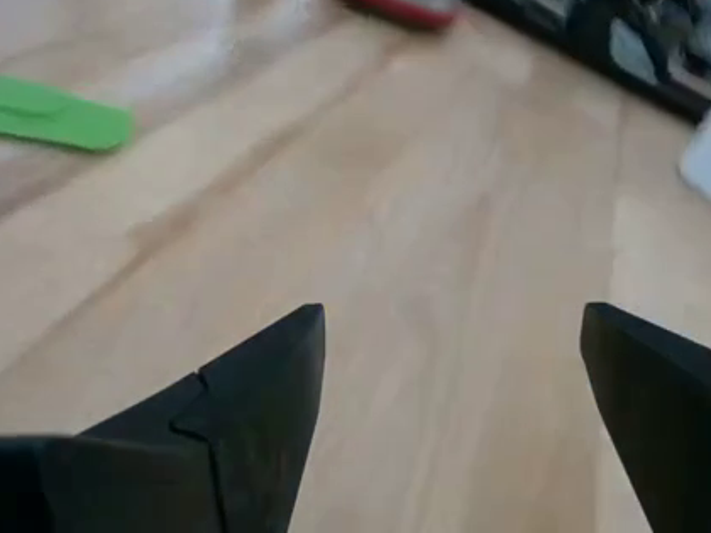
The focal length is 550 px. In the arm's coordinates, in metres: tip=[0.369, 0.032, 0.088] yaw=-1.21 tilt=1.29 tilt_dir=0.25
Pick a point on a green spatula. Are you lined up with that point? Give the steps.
Green spatula: at (11, 107)
Where the gripper would land if lowered vertically: (321, 520)
Offset right in the picture ≈ -0.151 m
Offset up in the picture ≈ 0.132 m
Picture right, in the arm's axes = (cos(yaw), sin(yaw)) = (cos(-1.21), sin(-1.21)) = (0.353, -0.936)
Picture up, in the arm's axes = (-sin(yaw), cos(yaw)) = (0.936, 0.353)
Move = offset right × picture right + offset up × picture up = -0.151 × (0.353, -0.936) + 0.132 × (0.936, 0.353) = (0.070, 0.188) m
Goal = tip + move = (0.369, 0.032) + (0.070, 0.188) = (0.439, 0.220) m
Length of the move = √(0.070² + 0.188²) = 0.201 m
Lined up (within 0.02 m)? 0.201 ≥ 0.02, so no
